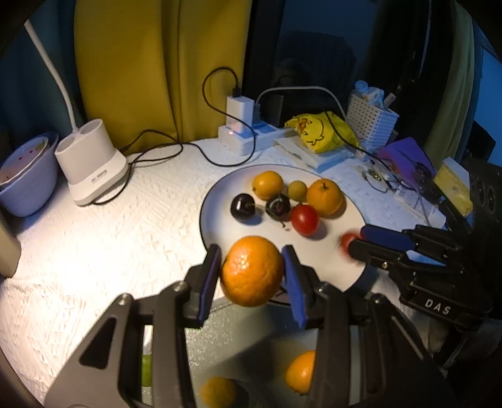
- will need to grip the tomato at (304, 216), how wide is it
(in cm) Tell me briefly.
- The tomato at (304, 216) is roughly 2.8 cm across.
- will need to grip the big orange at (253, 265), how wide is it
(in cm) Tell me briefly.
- The big orange at (253, 265) is roughly 3.3 cm across.
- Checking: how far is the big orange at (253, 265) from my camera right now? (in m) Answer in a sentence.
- Relative to the camera, the big orange at (253, 265) sits at a depth of 0.096 m.
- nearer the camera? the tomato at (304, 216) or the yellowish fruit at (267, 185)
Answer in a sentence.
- For the tomato at (304, 216) versus the yellowish fruit at (267, 185), closer to the camera is the tomato.
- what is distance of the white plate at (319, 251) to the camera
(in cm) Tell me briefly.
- The white plate at (319, 251) sits 18.6 cm from the camera.
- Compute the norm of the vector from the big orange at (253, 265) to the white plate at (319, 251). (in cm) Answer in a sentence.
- The actual distance between the big orange at (253, 265) and the white plate at (319, 251) is close to 11.6 cm.
